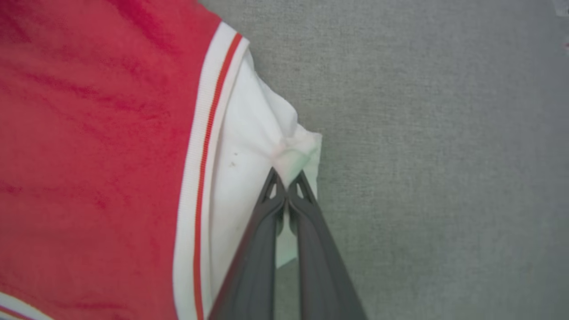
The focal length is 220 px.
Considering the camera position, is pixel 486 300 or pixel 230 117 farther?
pixel 486 300

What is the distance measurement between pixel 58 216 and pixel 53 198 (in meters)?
0.011

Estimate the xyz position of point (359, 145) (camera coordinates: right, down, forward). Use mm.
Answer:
(48, -8, 136)

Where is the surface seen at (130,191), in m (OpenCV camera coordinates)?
(-0.085, 0.019, 0.118)

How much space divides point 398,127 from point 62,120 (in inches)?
7.92

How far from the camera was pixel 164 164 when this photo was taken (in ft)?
0.389

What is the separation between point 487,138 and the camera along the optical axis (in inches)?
5.81

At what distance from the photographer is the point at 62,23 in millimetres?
119

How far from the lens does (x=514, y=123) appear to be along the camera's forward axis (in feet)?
0.501

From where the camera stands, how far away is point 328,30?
5.65 inches

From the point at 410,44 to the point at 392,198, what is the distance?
0.354 ft

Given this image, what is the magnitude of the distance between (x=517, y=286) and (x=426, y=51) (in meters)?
0.183

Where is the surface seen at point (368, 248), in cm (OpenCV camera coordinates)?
(5.3, 5.7, 13.3)

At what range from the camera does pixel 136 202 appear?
0.386ft

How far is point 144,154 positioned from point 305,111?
0.097 meters

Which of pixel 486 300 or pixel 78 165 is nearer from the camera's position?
pixel 78 165

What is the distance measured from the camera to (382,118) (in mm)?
140

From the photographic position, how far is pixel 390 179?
13.7 centimetres

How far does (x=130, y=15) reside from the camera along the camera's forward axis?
12.2 cm

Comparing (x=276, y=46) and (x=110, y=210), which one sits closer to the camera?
(x=110, y=210)

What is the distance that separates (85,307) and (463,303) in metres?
0.233
